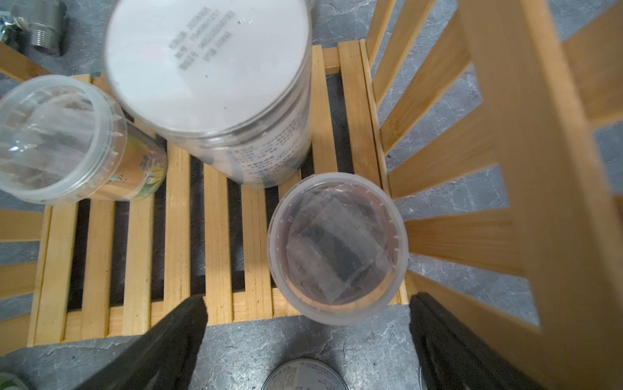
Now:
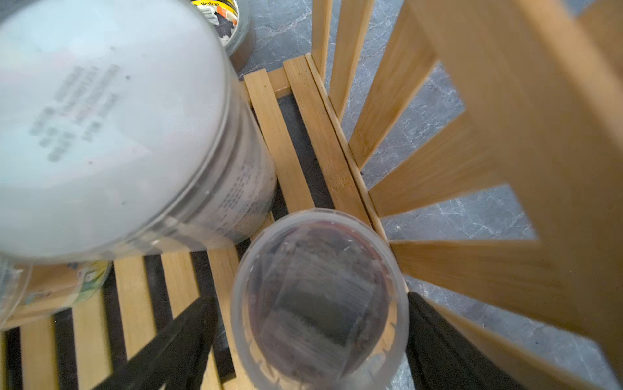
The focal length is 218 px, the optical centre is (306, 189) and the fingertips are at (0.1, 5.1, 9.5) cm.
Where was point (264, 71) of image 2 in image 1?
[320, 46]
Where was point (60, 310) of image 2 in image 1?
[121, 200]
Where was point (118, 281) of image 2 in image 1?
[167, 192]
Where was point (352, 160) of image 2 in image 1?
[380, 143]
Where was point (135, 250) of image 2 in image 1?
[201, 155]
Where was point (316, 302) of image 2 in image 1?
[335, 243]
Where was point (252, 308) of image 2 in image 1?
[287, 225]
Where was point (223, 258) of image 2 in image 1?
[253, 196]
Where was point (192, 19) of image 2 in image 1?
out of view
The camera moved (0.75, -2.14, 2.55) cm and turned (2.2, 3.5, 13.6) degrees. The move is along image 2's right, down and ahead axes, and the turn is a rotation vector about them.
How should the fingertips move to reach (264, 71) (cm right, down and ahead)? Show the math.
Match in image 1: (320, 46)
Lens distortion: small, but non-square pixels can throw off triangulation
Depth by eye: about 18.8 cm
Right of the camera: about -3.7 cm
Down from the camera: about -9.5 cm
From the fingertips = (right, down, depth) - fingertips = (-3.7, -9.5, 18.8) - (0.1, 5.1, 9.5) = (-3.8, -14.6, 9.3) cm
Between the fingers? no
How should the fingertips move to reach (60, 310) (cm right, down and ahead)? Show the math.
Match in image 1: (121, 200)
Lens distortion: small, but non-square pixels can throw off triangulation
Depth by eye: about 15.6 cm
Right of the camera: about -17.7 cm
Down from the camera: about 8.2 cm
From the fingertips = (right, down, depth) - fingertips = (-17.7, 8.2, 15.6) - (0.1, 5.1, 9.5) = (-17.8, 3.1, 6.1) cm
Between the fingers? no
